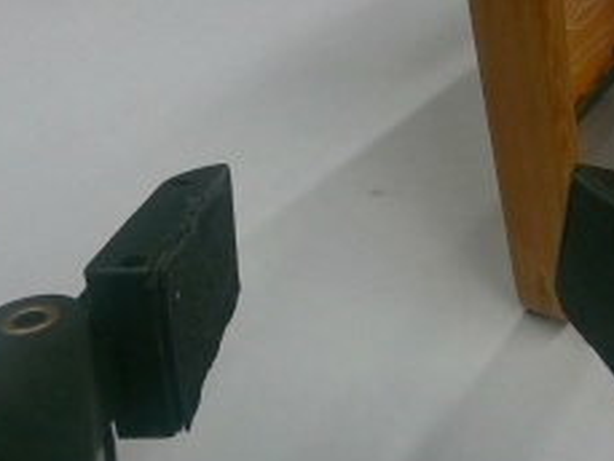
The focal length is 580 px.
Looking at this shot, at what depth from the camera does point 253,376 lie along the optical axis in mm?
169

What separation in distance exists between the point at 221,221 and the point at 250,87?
0.192 metres

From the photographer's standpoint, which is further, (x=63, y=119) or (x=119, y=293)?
(x=63, y=119)

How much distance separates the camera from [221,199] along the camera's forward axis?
0.311 feet

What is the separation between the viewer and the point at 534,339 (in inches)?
6.98

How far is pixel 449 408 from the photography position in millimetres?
161

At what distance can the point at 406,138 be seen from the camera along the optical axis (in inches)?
9.81

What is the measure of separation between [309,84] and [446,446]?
0.182 metres

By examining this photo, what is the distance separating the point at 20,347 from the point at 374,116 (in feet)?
0.694

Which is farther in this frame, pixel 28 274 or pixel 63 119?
pixel 63 119

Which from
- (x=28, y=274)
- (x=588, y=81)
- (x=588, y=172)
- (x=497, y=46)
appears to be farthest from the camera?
(x=28, y=274)

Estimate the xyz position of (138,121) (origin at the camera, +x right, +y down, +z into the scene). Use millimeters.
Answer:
(-71, -46, 254)

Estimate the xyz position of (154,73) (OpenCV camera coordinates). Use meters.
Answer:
(-0.071, -0.074, 0.282)

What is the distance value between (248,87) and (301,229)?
0.096 m

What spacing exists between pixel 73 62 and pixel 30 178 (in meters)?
0.085

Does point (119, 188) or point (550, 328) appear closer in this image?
point (550, 328)

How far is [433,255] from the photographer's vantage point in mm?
202

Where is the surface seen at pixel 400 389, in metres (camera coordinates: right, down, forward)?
(0.027, 0.046, 0.166)

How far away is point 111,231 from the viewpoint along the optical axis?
8.23 inches

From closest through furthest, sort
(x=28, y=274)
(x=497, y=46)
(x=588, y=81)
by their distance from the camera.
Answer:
(x=497, y=46), (x=588, y=81), (x=28, y=274)

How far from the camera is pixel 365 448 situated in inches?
6.05

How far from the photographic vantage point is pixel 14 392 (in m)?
0.063

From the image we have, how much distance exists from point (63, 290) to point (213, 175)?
0.116 metres
